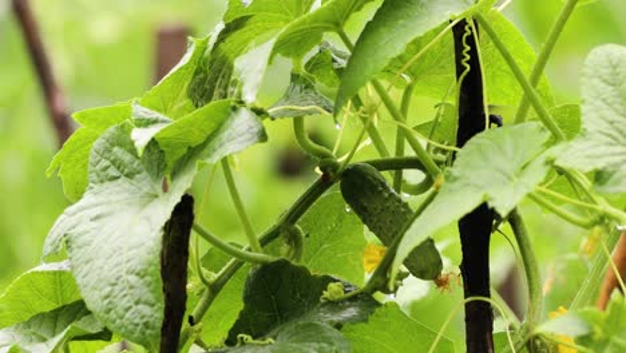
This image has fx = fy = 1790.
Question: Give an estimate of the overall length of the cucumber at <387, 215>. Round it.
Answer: About 0.1 m, I think.

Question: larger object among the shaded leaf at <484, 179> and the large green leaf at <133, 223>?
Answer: Larger one: the large green leaf.

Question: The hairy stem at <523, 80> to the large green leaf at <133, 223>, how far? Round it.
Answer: Roughly 0.3 m in a straight line.

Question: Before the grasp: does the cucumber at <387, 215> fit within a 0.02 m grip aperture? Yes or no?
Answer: No.

